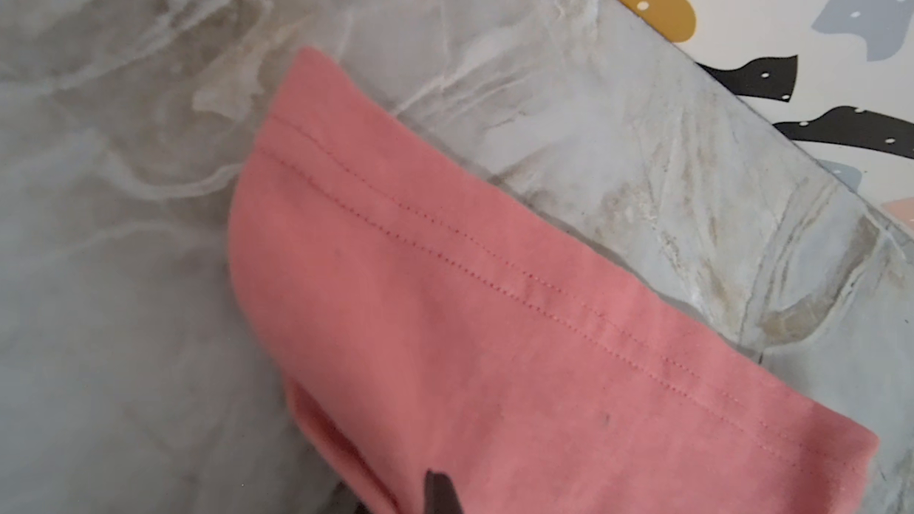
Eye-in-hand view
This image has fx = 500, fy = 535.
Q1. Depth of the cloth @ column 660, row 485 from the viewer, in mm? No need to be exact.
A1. approx. 127 mm

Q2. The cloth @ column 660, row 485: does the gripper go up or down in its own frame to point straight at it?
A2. down

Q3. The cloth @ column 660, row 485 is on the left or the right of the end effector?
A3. right

